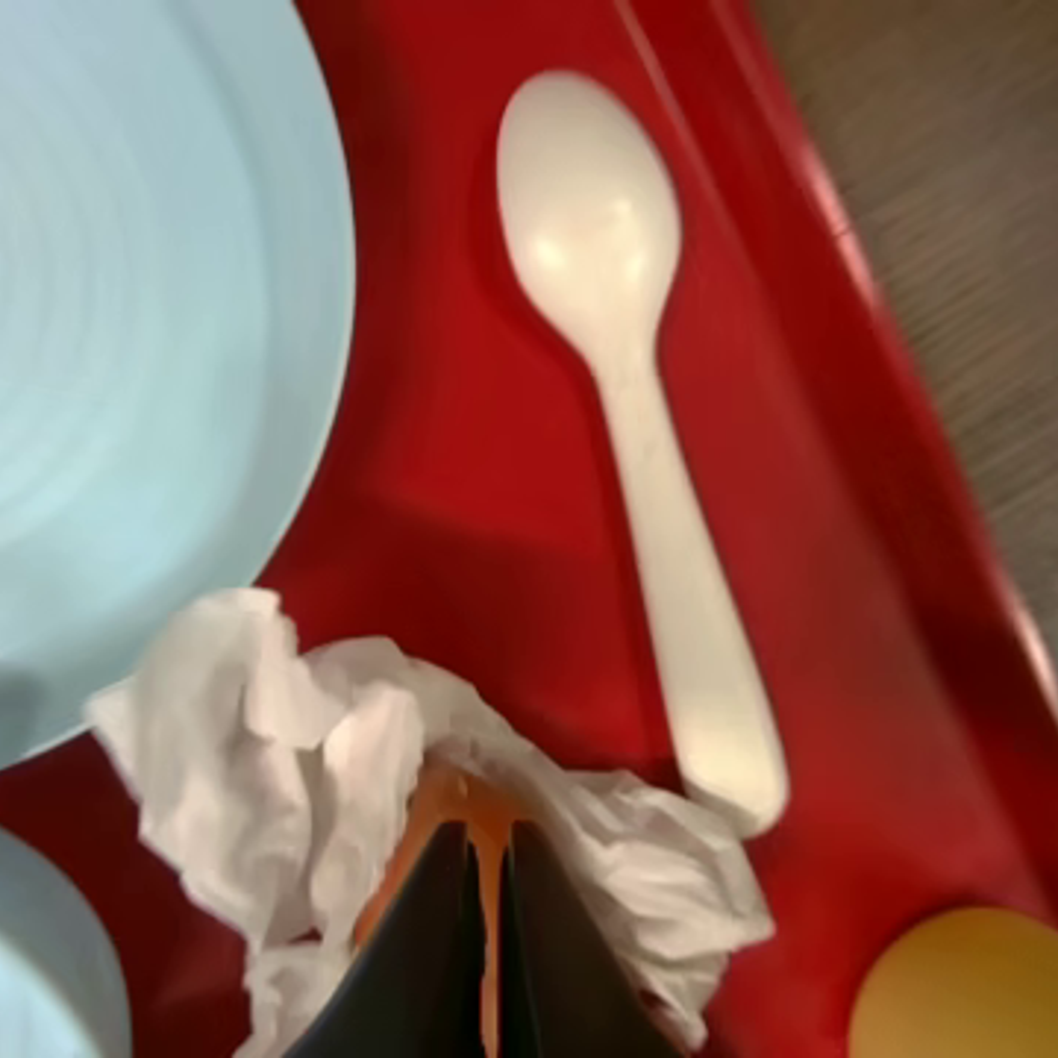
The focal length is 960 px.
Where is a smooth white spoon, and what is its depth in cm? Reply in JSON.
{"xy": [586, 189], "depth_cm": 17.9}
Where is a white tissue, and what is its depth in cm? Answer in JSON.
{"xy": [265, 739], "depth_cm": 15.0}
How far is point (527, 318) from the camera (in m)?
0.187
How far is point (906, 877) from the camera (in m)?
0.213
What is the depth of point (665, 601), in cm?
19.3
